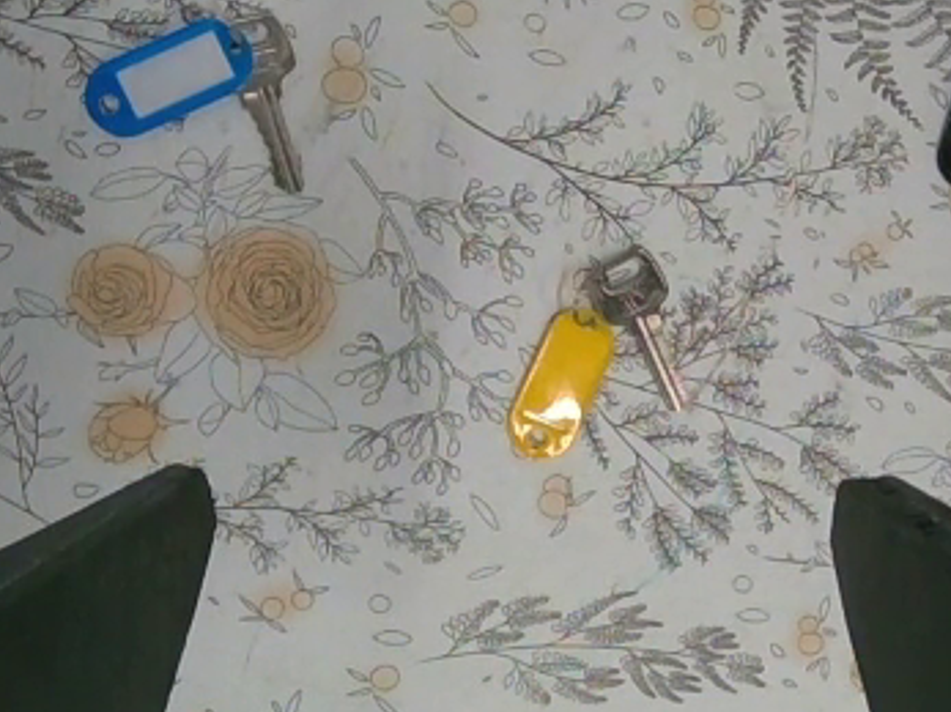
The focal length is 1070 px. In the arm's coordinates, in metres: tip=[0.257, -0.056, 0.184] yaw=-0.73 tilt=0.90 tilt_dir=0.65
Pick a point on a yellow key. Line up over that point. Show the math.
Yellow key: pixel (557, 390)
Spot straight below the gripper: (391, 424)
Gap right in the image ~ 0.051 m
Gap up in the image ~ 0.011 m
Image right, in the arm's axes = (cos(yaw), sin(yaw)) = (cos(-0.73), sin(-0.73)) = (0.745, -0.667)
Image up, in the arm's axes = (-sin(yaw), cos(yaw)) = (0.667, 0.745)
Move = gap right * image right + gap up * image up = 0.051 * (0.745, -0.667) + 0.011 * (0.667, 0.745) = (0.045, -0.026) m
New position = tip + move = (0.257, -0.056) + (0.045, -0.026) = (0.302, -0.082) m
Distance to move = sqrt(0.045**2 + (-0.026)**2) = 0.052 m
Lined up before moving (within 0.02 m)? 0.052 >= 0.02, so no
